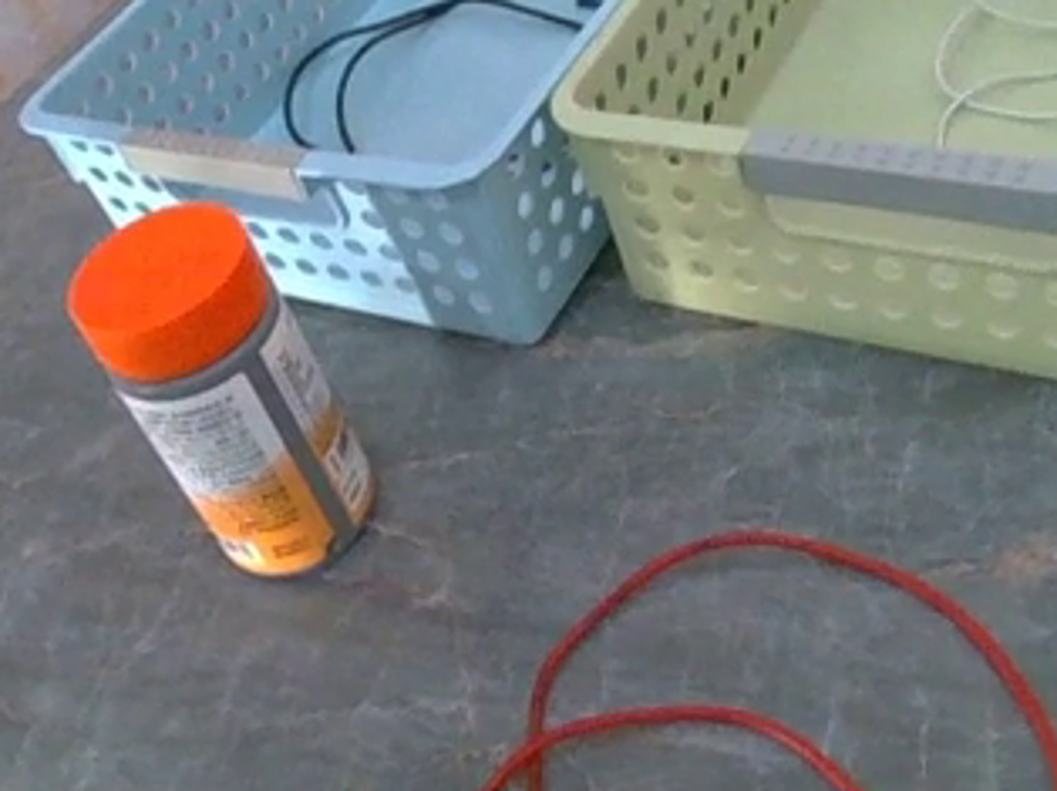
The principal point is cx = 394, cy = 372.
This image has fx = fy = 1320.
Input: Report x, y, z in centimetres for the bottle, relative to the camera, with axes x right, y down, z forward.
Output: (-5.6, -1.8, 33.7)
